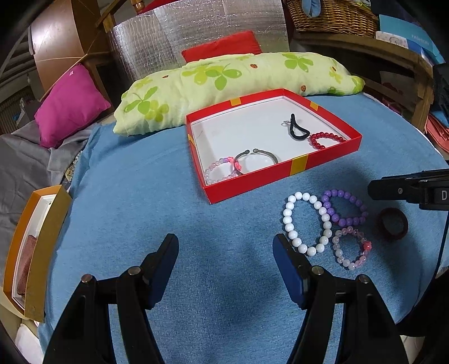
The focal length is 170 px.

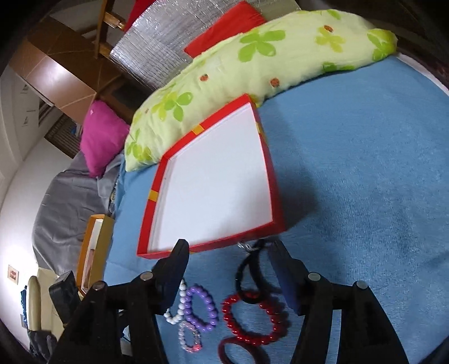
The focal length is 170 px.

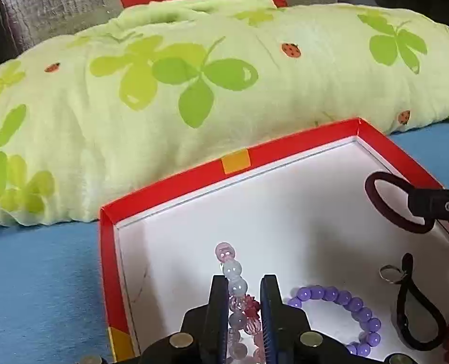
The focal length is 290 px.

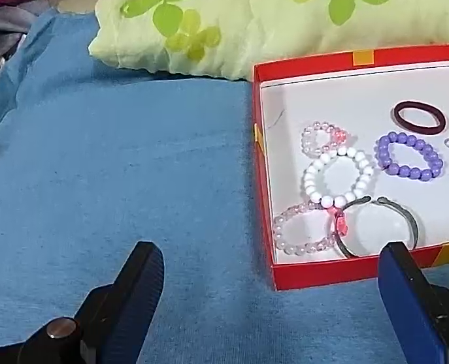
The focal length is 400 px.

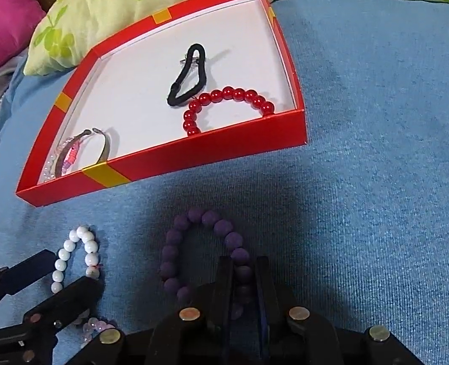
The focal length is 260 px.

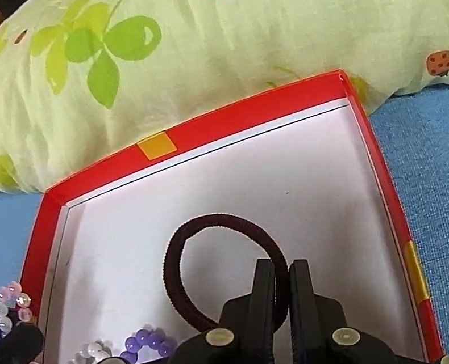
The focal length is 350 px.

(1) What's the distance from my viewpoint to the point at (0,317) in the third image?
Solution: ~18.2 cm
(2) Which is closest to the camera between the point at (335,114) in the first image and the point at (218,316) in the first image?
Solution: The point at (218,316) in the first image
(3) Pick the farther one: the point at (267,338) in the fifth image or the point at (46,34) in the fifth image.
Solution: The point at (46,34) in the fifth image
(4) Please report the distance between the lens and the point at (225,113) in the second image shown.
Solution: ~31.8 cm
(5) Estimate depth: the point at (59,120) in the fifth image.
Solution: ~25.9 cm
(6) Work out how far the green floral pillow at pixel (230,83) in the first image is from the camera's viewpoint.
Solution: ~34.2 cm
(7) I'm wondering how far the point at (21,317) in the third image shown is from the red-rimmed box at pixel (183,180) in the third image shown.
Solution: ~18.5 cm
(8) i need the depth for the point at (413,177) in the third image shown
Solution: ~20.8 cm
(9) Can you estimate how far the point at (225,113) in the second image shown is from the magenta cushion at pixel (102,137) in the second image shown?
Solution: ~73.8 cm
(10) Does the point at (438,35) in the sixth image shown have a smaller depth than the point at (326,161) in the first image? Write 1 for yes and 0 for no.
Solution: 1
